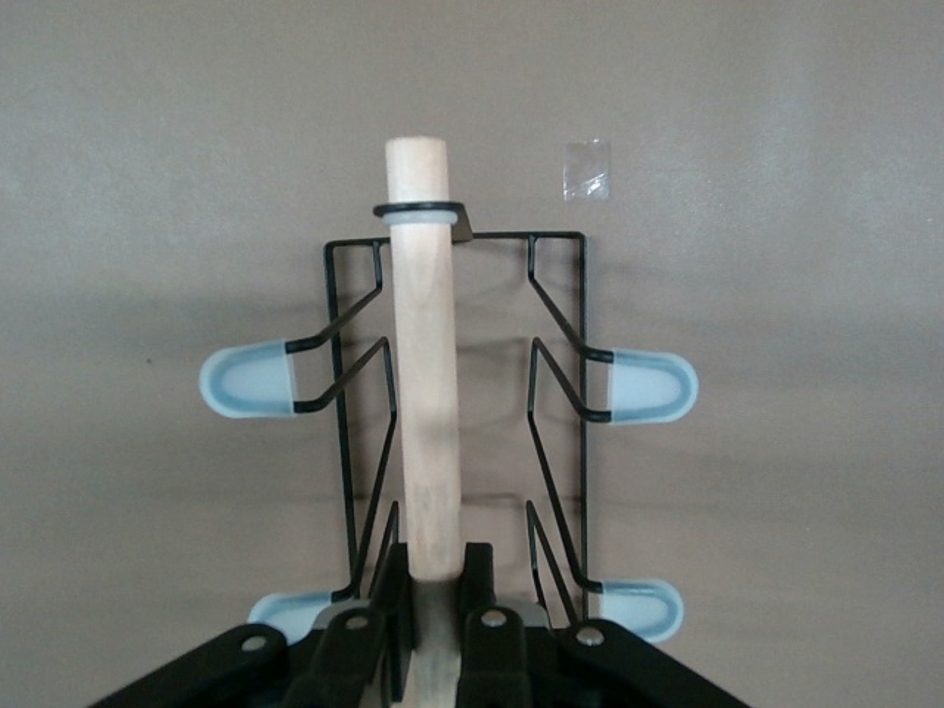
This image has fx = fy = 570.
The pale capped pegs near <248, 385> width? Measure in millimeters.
23 mm

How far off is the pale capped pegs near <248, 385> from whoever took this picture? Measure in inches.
5.7 in

